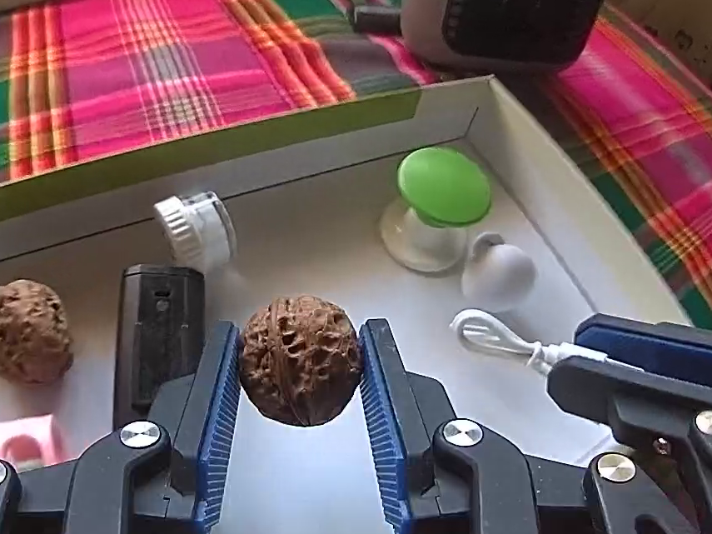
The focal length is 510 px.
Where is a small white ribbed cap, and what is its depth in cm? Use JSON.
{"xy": [194, 227], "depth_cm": 14.7}
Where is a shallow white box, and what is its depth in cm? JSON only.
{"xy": [515, 131], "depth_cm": 19.4}
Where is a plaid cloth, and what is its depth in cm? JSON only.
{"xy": [148, 56], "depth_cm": 24.5}
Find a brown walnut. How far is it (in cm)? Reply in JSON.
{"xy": [298, 368], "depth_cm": 10.5}
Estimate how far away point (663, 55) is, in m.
0.342
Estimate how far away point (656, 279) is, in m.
0.143
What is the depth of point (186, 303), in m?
0.140
